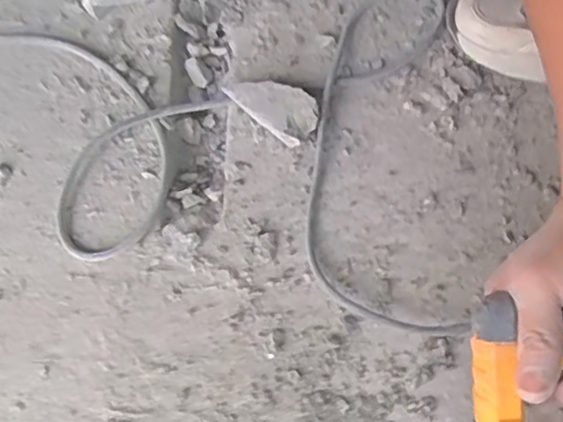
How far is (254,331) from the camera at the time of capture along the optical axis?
0.526 metres

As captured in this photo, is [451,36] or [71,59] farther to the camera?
[71,59]

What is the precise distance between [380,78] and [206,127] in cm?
17.5

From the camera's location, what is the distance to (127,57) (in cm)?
67.1

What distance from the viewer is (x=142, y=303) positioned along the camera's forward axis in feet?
1.821

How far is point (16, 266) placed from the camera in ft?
1.952

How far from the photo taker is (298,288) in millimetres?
536

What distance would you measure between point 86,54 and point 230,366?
0.355 meters

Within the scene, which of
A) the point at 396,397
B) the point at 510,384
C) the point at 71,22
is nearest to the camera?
the point at 510,384

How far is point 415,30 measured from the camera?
62.0cm

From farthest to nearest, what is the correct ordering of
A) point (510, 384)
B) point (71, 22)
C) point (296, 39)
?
point (71, 22)
point (296, 39)
point (510, 384)

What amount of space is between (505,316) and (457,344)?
0.505 feet

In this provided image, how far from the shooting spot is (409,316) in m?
0.507

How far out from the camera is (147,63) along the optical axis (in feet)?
2.184

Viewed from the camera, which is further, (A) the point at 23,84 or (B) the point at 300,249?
(A) the point at 23,84

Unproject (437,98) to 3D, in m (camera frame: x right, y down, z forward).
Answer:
(0.146, -0.104, 0.587)

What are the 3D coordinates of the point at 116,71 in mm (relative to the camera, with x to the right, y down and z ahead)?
(-157, -135, 665)

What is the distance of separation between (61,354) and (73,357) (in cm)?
1.1

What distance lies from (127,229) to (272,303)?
0.149 metres

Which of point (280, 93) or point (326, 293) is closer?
point (326, 293)

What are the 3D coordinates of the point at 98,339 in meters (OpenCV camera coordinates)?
(-0.147, 0.106, 0.547)

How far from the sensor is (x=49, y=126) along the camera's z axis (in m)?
0.655

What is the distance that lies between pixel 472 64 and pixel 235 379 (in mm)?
356
